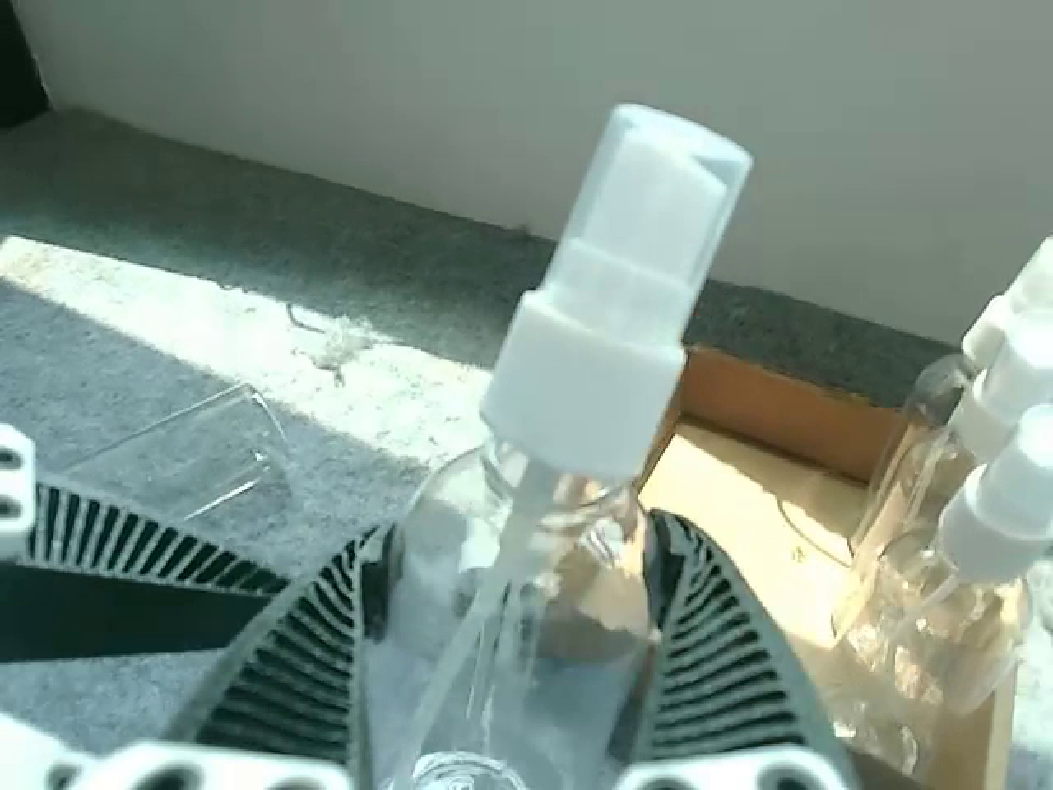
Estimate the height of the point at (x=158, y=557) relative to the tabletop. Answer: 15.2 cm
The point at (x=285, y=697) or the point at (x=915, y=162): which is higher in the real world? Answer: the point at (x=285, y=697)
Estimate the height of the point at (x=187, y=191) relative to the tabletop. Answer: 0.0 cm
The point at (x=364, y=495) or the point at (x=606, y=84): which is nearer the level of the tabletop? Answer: the point at (x=364, y=495)
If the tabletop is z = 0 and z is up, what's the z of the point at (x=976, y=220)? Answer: 7.4 cm
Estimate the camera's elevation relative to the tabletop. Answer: 26.0 cm
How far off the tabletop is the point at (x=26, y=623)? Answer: 15.3 cm
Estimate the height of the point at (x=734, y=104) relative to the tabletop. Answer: 11.0 cm
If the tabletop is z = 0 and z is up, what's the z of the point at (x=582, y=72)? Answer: 11.2 cm
